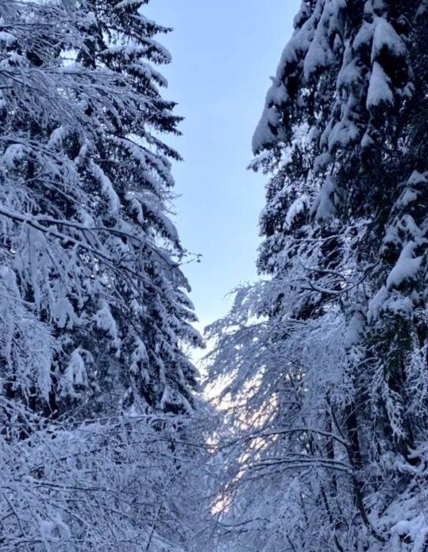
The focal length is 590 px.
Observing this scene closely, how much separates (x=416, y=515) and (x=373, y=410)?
7.11 ft

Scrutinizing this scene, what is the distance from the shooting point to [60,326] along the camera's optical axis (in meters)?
4.78

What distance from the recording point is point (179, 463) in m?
12.5

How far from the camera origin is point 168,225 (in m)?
16.9

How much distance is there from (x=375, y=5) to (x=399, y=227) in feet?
8.23

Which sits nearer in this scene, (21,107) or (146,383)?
(21,107)

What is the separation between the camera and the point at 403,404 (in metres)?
11.8

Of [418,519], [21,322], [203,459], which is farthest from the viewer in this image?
[203,459]

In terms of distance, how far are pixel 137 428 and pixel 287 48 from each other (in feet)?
22.5

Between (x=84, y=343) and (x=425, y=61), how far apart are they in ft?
34.9

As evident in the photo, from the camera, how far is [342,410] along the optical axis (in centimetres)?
1221

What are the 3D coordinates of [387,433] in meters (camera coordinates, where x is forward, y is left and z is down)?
(12.47, -3.77, 3.42)

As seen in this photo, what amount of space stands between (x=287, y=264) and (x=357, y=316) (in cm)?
415

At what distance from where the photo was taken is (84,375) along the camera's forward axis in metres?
13.4

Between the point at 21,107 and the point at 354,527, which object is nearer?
the point at 21,107

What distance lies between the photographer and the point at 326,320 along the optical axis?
11.5 meters

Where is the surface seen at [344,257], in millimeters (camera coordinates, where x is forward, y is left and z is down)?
(12088, -2682, -376)

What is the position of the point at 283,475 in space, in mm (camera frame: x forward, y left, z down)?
(11830, -1440, 4104)

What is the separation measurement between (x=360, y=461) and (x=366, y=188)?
703 cm

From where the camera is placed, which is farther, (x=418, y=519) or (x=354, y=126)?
(x=418, y=519)

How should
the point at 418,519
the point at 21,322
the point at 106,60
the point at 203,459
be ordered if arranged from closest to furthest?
the point at 21,322, the point at 418,519, the point at 203,459, the point at 106,60

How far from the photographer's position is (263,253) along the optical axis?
1971cm

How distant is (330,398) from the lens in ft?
36.1
